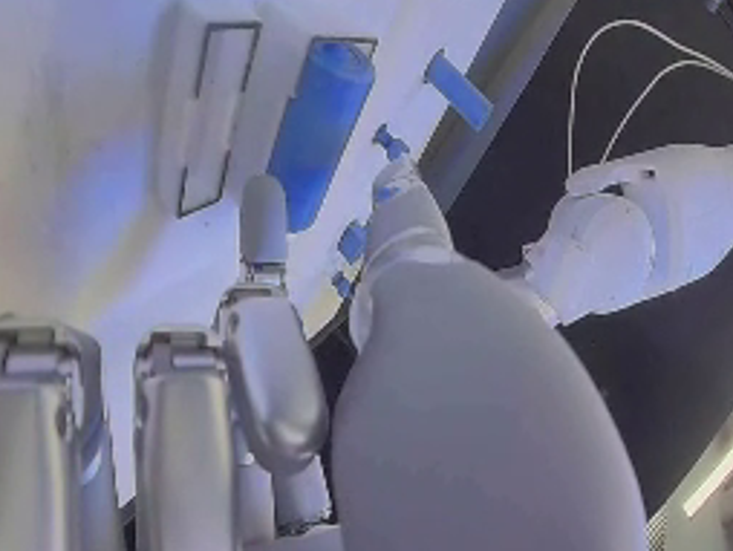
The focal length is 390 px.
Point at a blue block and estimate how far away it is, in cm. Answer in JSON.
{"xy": [315, 128], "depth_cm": 12.6}
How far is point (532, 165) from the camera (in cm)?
60.6
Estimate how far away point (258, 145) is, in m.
0.13
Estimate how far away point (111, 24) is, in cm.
7.4
